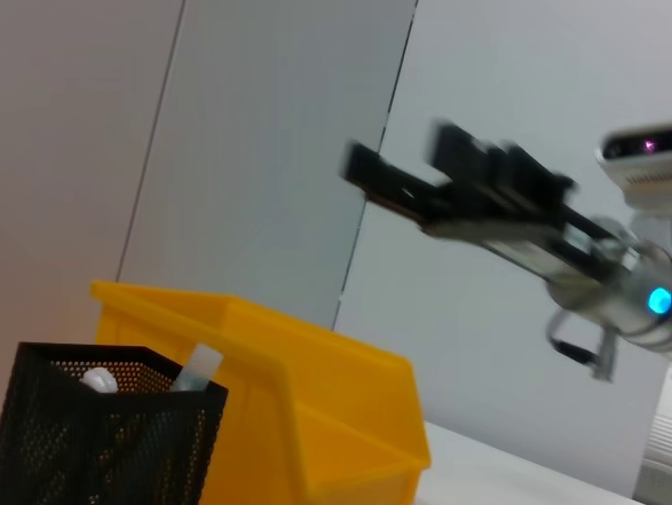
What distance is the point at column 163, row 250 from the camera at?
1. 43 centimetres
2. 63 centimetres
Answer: 2
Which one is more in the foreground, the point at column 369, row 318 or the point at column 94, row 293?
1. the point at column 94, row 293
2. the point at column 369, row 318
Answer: 1
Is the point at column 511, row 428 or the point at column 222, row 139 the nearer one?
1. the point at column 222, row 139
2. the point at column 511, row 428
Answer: 1
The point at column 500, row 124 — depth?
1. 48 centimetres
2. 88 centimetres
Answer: 2
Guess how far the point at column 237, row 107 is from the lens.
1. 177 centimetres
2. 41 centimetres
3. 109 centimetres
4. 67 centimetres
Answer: 4
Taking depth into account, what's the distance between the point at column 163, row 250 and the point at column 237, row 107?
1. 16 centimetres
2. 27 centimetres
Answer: 1
